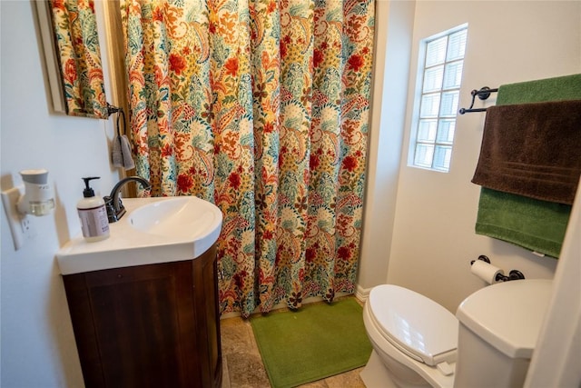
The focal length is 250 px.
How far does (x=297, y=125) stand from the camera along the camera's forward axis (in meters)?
1.61

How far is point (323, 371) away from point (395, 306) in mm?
601

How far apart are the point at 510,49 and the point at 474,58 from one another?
0.53 feet

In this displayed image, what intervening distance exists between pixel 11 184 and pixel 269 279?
1398 mm

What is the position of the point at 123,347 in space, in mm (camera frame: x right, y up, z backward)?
(-576, -531, -875)

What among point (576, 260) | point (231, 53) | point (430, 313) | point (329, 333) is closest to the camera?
point (576, 260)

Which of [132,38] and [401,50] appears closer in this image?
[132,38]

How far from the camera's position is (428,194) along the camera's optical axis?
1595 mm

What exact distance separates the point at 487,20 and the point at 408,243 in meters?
1.31

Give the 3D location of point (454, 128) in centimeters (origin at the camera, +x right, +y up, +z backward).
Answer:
(93, 37, -143)

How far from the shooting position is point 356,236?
1.90m

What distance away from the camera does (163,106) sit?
1.34m

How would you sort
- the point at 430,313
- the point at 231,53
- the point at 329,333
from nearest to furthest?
1. the point at 430,313
2. the point at 231,53
3. the point at 329,333

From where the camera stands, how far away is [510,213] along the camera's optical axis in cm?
111

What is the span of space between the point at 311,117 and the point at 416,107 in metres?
0.69

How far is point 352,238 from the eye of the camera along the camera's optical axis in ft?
6.23

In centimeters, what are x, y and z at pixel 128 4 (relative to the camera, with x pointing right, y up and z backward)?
(-79, 92, -123)

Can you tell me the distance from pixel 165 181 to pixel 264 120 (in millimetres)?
665

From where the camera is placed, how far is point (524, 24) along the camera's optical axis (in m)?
1.08

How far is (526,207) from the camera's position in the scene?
1.06 meters

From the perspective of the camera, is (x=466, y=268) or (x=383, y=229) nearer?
(x=466, y=268)

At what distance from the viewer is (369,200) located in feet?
6.05

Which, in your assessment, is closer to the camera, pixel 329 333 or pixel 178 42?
pixel 178 42
